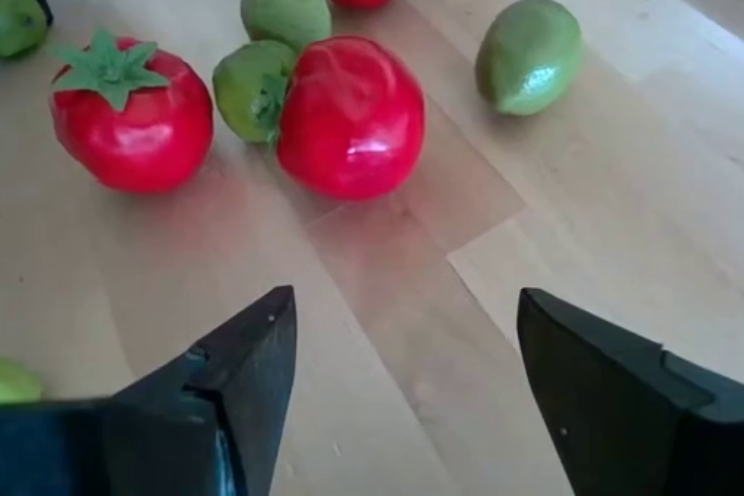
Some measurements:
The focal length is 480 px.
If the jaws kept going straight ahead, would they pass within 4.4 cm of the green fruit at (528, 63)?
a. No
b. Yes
a.
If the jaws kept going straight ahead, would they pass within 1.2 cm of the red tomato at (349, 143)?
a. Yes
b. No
b.
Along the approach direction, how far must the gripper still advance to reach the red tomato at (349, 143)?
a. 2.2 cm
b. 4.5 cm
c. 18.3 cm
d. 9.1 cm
d.
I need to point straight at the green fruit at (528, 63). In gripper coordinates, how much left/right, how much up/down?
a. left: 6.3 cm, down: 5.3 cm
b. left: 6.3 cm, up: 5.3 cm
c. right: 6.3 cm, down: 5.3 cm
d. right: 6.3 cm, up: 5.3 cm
d.
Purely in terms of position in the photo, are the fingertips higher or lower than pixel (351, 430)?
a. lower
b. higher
b.
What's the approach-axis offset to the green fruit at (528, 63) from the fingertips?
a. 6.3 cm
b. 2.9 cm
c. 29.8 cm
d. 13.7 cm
d.
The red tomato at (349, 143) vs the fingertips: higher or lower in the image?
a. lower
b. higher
b.
